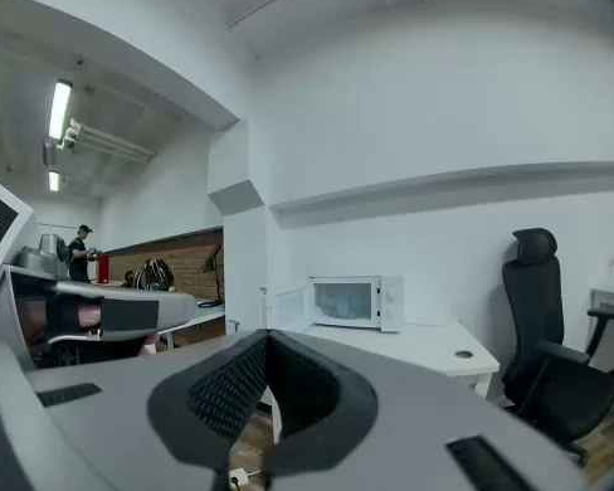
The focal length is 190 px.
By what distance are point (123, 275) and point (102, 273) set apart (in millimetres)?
417

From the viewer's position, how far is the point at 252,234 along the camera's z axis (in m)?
1.22

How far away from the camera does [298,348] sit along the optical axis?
0.09 metres

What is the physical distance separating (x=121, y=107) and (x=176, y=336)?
3.10 metres

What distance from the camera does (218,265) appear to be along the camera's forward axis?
145.2 centimetres

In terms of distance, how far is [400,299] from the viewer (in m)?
0.76

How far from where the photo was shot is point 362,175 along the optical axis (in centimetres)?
99.1

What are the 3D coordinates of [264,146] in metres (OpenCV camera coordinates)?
(-0.289, -0.715, 1.244)

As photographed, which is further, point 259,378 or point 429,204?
point 429,204

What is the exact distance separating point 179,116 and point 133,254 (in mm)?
2330

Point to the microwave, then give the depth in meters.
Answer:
(351, 304), 0.888 meters

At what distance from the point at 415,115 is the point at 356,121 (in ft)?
1.11

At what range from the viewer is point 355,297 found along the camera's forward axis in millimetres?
881

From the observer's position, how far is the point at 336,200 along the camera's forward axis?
3.944 feet

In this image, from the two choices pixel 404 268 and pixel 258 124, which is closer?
pixel 404 268

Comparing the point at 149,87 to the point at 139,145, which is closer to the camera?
the point at 149,87

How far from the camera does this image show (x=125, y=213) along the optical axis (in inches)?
95.24

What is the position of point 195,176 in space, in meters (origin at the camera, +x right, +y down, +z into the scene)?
(-1.093, -0.684, 1.611)
